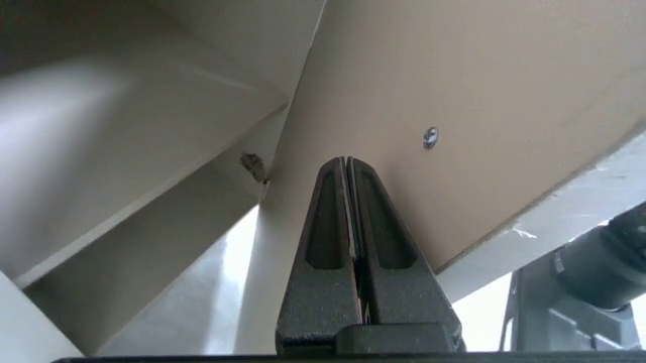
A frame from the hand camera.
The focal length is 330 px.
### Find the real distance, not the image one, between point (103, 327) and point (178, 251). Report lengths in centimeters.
They're about 15.0cm apart.

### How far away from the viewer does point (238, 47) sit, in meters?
Around 0.491m.

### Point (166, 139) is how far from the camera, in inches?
14.8in from the camera.

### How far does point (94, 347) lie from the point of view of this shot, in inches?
17.5in or so.

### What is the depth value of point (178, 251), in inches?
Approximately 22.4in.

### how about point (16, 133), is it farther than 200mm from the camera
yes

